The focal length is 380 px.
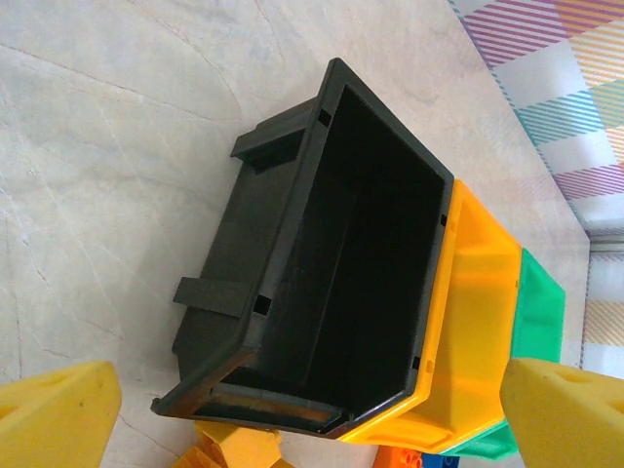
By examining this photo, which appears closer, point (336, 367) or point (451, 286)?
point (336, 367)

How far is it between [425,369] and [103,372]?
18.1 cm

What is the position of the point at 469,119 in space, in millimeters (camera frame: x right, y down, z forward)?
(189, -135, 442)

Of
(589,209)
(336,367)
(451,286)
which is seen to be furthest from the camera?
(589,209)

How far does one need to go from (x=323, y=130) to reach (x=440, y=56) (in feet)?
0.976

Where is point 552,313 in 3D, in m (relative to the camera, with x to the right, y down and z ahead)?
(0.254, 0.081, 0.391)

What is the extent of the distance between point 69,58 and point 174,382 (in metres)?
0.170

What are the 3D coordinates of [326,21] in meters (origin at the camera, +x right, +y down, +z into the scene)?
(0.015, -0.165, 0.294)

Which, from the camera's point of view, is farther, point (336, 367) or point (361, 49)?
point (361, 49)

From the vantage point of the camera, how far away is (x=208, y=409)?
0.179 metres

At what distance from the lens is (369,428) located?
9.06 inches

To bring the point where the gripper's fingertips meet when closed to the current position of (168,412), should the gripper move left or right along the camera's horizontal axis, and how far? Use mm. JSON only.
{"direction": "left", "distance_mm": 62}

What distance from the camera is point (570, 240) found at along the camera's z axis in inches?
26.77

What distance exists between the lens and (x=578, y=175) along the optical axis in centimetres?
64.1

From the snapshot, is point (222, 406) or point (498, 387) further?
point (498, 387)

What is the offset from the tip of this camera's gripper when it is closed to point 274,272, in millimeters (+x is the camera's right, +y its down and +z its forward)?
(-14, -20, 63)

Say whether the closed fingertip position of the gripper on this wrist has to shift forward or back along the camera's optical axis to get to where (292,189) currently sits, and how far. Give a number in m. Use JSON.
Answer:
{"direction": "forward", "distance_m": 0.074}

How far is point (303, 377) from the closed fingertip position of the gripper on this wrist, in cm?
17.7

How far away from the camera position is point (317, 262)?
10.74 inches

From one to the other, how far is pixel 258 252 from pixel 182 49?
13.0cm

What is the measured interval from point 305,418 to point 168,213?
0.456ft

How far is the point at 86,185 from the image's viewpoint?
0.595ft

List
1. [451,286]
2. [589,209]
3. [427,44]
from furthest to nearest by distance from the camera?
1. [589,209]
2. [427,44]
3. [451,286]

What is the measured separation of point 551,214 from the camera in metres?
0.614

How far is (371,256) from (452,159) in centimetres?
20.5

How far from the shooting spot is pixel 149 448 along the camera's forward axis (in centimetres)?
19.4

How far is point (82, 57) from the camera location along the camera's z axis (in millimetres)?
183
